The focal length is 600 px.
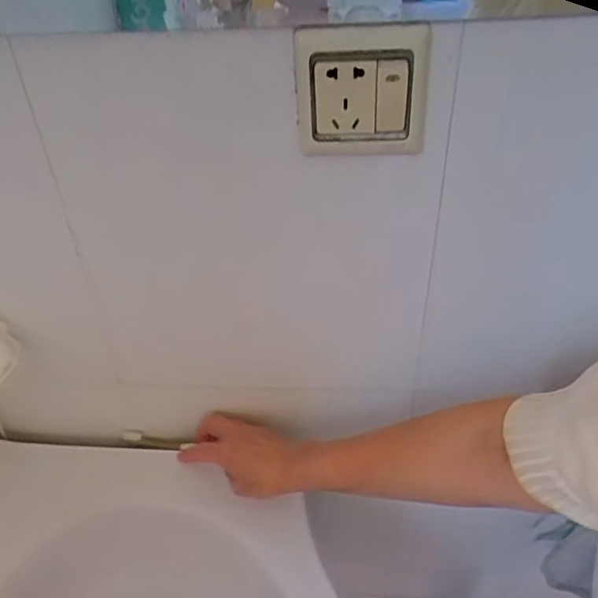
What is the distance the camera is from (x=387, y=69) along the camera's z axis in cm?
37.5

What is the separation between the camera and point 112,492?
0.620 meters

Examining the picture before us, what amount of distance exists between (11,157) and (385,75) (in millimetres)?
297

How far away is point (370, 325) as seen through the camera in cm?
59.0

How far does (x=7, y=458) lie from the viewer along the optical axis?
24.56 inches

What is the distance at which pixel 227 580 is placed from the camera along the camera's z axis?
581 mm

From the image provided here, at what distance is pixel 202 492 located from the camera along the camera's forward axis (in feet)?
2.031

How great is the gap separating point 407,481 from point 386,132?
262 mm

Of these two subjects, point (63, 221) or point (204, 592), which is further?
point (204, 592)

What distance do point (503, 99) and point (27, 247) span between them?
0.403 metres

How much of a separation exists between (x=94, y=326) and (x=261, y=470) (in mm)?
211

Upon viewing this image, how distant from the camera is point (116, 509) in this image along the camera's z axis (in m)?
0.612

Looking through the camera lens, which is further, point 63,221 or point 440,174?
point 63,221

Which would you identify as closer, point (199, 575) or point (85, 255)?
point (85, 255)

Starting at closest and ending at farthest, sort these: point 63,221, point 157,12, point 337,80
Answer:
point 337,80 < point 63,221 < point 157,12

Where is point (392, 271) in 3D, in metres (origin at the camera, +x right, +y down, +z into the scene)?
(0.085, -0.026, 0.549)

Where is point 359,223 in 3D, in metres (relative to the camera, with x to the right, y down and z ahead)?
(0.051, -0.064, 0.503)

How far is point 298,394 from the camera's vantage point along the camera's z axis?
2.036ft

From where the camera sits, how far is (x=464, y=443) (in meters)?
0.427

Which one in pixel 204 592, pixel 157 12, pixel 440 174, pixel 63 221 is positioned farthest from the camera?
pixel 157 12

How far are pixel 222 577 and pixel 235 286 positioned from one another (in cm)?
28.3

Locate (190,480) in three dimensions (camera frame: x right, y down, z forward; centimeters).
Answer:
(-11.3, 19.0, 62.7)

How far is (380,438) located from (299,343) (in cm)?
14.7
